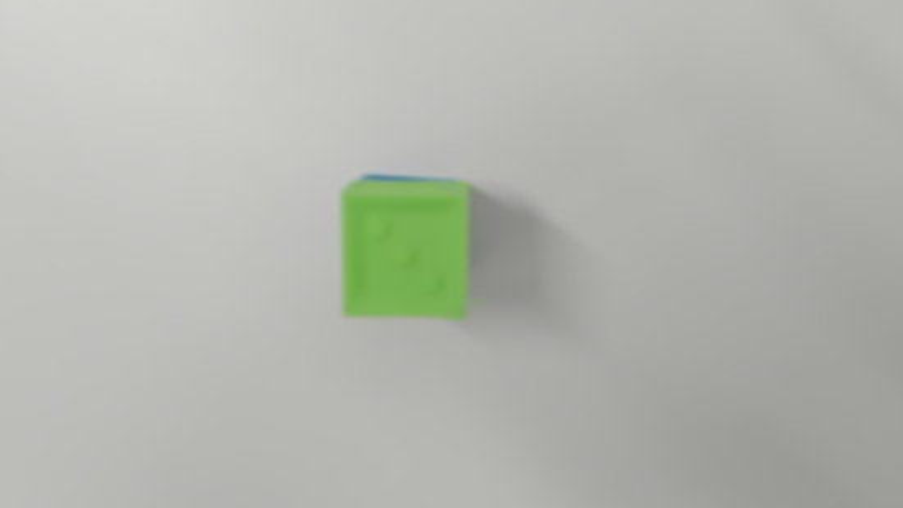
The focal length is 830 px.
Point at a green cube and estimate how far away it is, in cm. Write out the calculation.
Location: (404, 223)
Opposite edges: (343, 248), (468, 248)
Span in the image = 468 - 343 = 125 px
Actual span ~ 5.3 cm
Distance from the camera = focal length * actual span / span in the image = 830 * 5.3 / 125 = 35.2 cm
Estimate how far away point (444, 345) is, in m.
0.470
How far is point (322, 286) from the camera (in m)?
0.461
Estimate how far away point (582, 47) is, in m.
0.429
